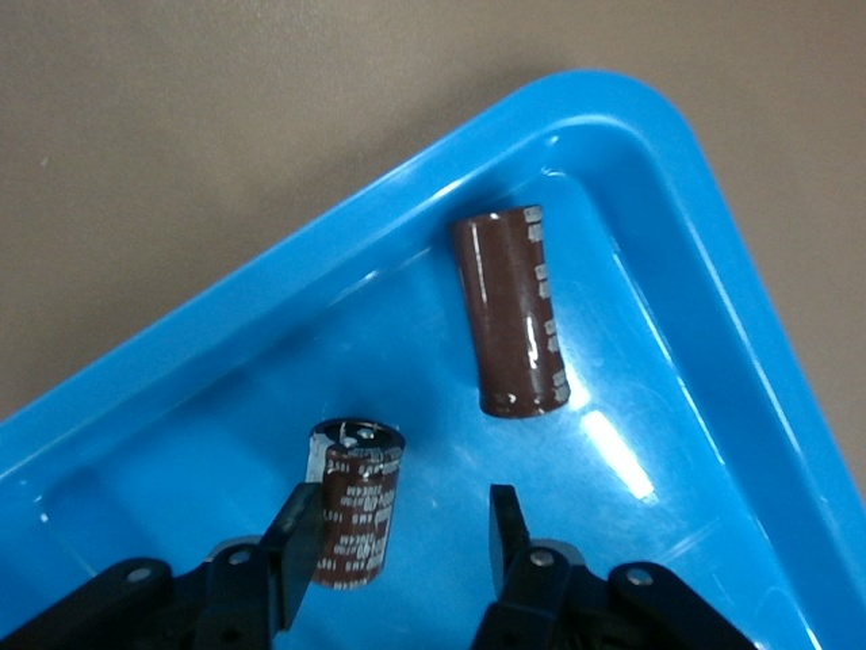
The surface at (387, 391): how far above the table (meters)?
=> About 0.000 metres
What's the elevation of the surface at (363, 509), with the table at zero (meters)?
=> About 0.032 metres
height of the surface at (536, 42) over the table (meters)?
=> About 0.000 metres
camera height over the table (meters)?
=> About 0.175 metres
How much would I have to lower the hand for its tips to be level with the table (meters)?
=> About 0.026 metres
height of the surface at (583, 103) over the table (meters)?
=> About 0.032 metres
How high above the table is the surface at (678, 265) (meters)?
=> About 0.021 metres
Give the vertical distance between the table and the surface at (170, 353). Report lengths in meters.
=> About 0.033 metres
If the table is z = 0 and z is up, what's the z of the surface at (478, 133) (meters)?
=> About 0.032 metres
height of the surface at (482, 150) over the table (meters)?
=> About 0.032 metres
